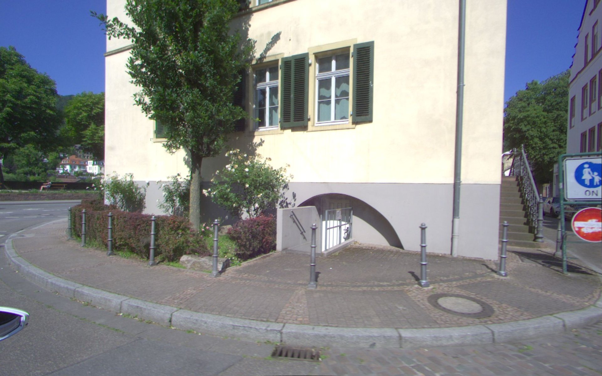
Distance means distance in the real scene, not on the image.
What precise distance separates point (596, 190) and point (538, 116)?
48742mm

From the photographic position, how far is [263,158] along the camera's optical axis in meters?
8.17

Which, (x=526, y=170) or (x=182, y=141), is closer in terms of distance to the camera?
(x=182, y=141)

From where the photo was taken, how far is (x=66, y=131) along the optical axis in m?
39.9

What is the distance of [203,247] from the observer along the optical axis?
232 inches

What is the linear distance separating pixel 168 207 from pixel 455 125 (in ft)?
27.6

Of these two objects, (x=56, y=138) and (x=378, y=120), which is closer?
(x=378, y=120)

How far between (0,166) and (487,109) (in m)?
43.2

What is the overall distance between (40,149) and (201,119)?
3557cm

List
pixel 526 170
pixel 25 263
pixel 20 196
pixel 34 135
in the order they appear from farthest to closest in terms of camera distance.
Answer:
1. pixel 34 135
2. pixel 20 196
3. pixel 526 170
4. pixel 25 263

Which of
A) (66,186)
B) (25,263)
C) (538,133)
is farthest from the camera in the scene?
(538,133)

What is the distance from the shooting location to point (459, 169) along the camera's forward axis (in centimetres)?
644

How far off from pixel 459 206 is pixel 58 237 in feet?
35.9

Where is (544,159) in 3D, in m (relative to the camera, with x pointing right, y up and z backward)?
(34.12, 4.63, -43.22)

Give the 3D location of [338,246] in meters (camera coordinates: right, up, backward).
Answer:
(0.86, -1.16, -7.05)

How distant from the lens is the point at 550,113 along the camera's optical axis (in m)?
42.0

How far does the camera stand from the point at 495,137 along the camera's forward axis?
6.27 meters

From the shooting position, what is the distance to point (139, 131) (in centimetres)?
1139

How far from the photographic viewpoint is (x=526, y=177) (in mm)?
10097

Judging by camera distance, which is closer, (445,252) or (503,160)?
(503,160)

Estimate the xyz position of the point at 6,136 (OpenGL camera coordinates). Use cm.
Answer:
(-3082, 579, -3219)

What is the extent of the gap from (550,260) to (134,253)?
9072mm

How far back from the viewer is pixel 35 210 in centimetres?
1920
